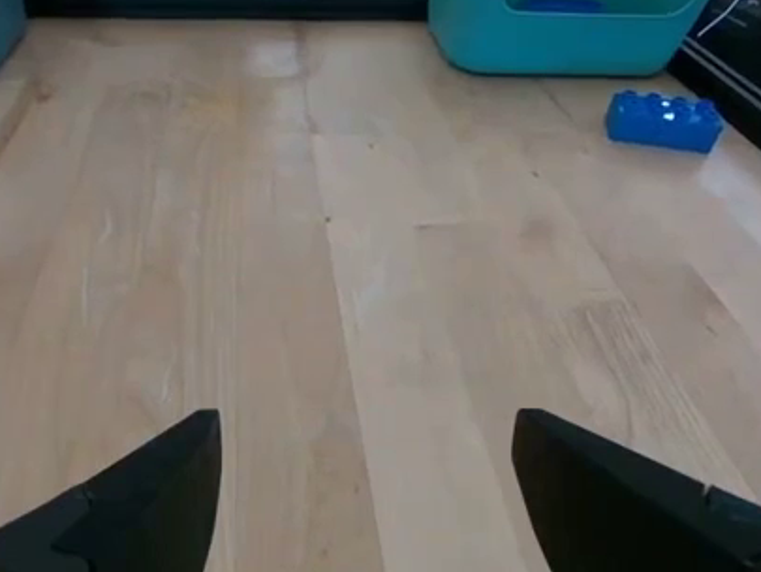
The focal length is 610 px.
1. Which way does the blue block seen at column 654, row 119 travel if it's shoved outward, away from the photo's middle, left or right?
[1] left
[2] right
2
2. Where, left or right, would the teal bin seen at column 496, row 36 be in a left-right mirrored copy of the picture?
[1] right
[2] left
2
